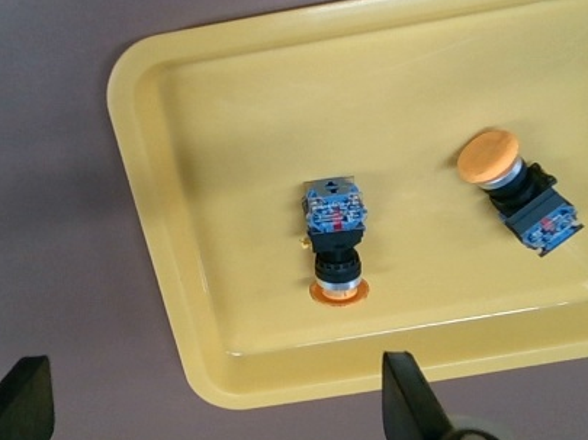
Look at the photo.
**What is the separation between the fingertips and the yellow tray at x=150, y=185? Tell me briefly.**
The yellow tray is 18.0 centimetres away.

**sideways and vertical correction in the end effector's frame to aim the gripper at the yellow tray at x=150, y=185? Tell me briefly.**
Move the gripper 4.9 centimetres left and 2.5 centimetres up.

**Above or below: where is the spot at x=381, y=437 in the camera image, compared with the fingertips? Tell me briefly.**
The spot at x=381, y=437 appears below the fingertips in the camera image.

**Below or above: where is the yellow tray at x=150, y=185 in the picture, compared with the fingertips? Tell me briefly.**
In the picture, the yellow tray at x=150, y=185 is above the fingertips.

